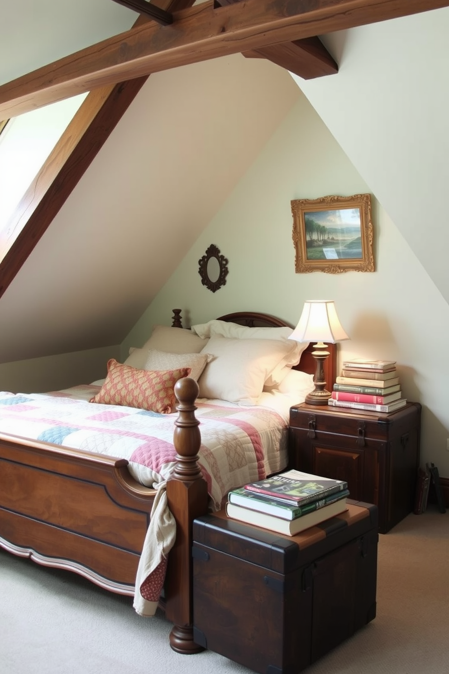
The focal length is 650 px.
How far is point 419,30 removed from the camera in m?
2.14

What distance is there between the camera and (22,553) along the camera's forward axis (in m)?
2.95

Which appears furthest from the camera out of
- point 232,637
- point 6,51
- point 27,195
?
point 27,195

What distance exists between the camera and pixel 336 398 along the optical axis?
370cm

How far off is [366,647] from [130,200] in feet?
8.94

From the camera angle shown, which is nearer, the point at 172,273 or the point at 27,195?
the point at 27,195

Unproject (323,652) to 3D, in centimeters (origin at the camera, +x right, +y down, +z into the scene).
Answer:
(35, 113, 233)

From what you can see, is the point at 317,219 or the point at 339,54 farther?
the point at 317,219

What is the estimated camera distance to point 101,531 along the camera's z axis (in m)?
2.66

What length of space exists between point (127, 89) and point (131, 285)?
1.71m

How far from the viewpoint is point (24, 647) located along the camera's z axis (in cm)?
244

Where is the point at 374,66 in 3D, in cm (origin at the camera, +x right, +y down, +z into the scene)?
(54, -97, 236)

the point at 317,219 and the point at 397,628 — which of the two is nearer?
the point at 397,628

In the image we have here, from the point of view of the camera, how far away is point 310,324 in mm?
3762

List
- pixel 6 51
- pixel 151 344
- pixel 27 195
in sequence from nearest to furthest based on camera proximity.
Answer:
pixel 6 51, pixel 27 195, pixel 151 344

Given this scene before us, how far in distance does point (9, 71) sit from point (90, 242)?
1.13m

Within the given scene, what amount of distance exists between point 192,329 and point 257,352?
31.7 inches

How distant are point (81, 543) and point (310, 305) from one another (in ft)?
6.08

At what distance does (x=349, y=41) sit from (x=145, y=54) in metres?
0.75

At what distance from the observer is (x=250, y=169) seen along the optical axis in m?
4.43

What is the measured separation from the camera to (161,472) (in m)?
2.51

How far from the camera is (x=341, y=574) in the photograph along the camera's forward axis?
2391 millimetres

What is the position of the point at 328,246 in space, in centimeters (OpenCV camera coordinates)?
(65, -56, 408)
